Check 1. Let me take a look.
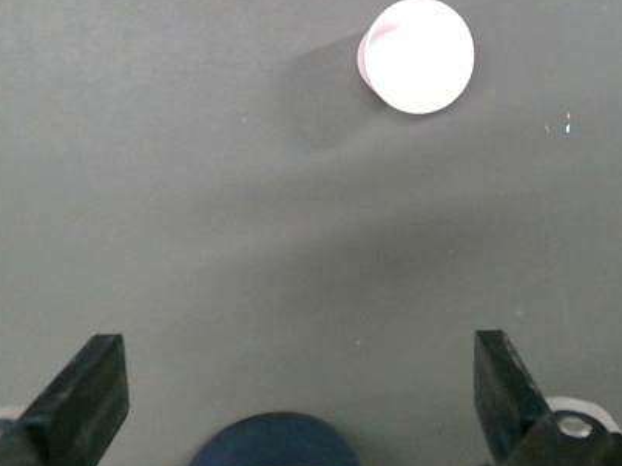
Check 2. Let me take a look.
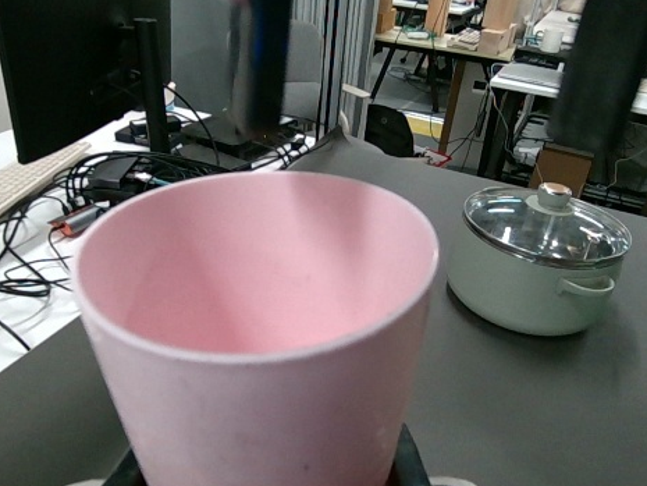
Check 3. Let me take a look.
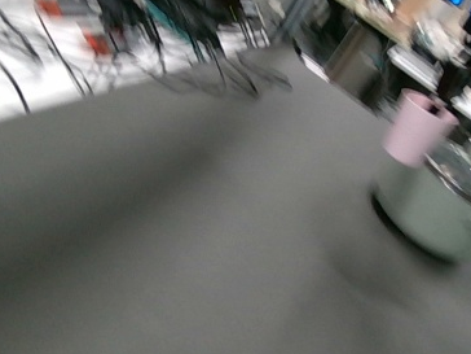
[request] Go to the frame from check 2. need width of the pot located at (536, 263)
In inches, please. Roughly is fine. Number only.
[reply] 8
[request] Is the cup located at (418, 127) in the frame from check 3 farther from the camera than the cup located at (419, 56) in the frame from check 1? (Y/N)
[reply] Y.
